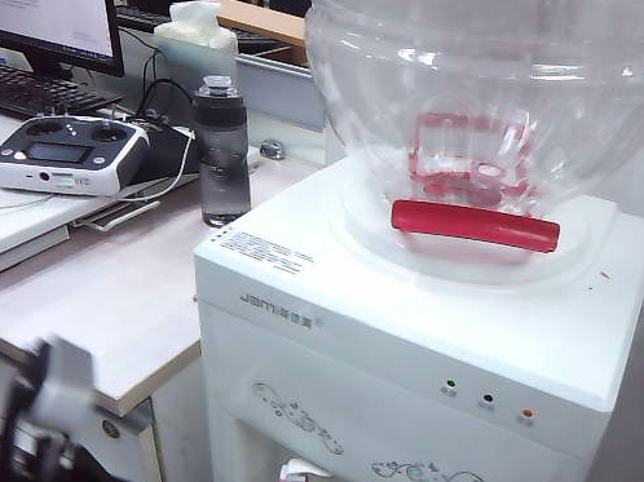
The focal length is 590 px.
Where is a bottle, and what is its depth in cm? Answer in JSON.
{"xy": [221, 132], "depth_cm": 79.2}
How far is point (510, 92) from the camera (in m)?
0.321
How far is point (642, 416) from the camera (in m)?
0.662
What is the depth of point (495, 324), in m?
0.375
